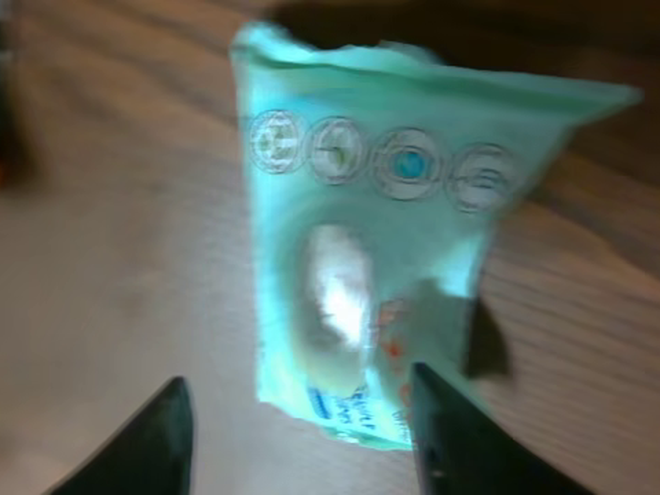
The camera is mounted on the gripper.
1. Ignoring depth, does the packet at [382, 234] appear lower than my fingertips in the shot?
No
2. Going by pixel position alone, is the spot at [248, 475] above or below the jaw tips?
Below
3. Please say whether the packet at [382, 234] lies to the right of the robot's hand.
Yes
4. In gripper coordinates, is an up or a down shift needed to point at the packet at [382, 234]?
Up
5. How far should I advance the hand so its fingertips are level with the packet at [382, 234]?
Approximately 2.0 cm
